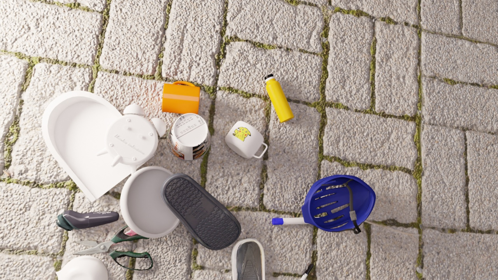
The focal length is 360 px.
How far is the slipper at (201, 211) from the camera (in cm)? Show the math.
Edges: (166, 179), (231, 244)
Physical span across the line of sight ≈ 23.7 cm
Span in the image = √((231 - 166)² + (244 - 179)²) = 92 px
Depth = focal length × physical span / span in the image = 360 × 23.7 / 92 = 92.7 cm
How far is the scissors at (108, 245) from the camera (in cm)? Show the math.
Edges: (76, 242), (152, 262)
Physical span across the line of sight ≈ 19.8 cm
Span in the image = √((152 - 76)² + (262 - 242)²) = 79 px
Depth = focal length × physical span / span in the image = 360 × 19.8 / 79 = 90.2 cm
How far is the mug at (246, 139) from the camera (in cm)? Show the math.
Edges: (230, 129), (264, 153)
Physical span across the line of sight ≈ 11.4 cm
Span in the image = √((264 - 230)² + (153 - 129)²) = 42 px
Depth = focal length × physical span / span in the image = 360 × 11.4 / 42 = 97.7 cm
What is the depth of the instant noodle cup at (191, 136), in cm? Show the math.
Edges: (188, 113), (188, 160)
Physical span across the line of sight ≈ 12.5 cm
Span in the image = 160 - 113 = 47 px
Depth = focal length × physical span / span in the image = 360 × 12.5 / 47 = 95.7 cm
